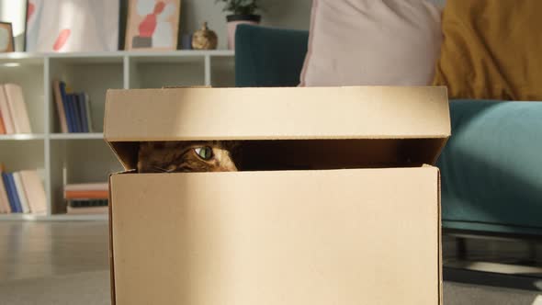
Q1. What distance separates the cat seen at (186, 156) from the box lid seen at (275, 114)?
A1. About 14.7 centimeters apart.

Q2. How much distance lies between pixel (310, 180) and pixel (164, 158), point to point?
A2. 20.3 centimeters or so.

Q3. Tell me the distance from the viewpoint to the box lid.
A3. Estimated at 103.0 centimeters.

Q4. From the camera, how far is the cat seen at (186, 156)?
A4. Around 112.1 centimeters.

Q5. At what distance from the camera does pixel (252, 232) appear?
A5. Maybe 102.7 centimeters.

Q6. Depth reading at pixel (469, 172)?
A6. It's roughly 158.4 centimeters from the lens.

